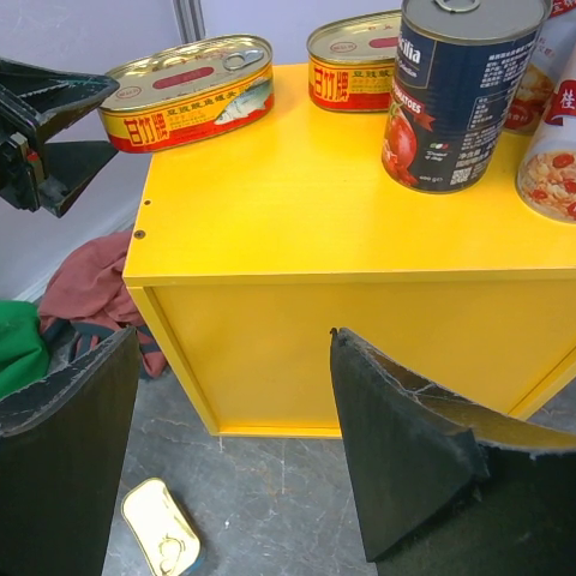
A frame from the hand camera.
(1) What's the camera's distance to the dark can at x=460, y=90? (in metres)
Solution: 0.256 metres or so.
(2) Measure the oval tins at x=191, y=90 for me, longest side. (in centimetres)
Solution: Looks like 13.6 centimetres.
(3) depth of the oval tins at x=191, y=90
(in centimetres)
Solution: Estimated at 35.4 centimetres.
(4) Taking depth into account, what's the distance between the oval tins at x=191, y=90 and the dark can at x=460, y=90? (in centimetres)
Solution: Roughly 19.1 centimetres in a straight line.
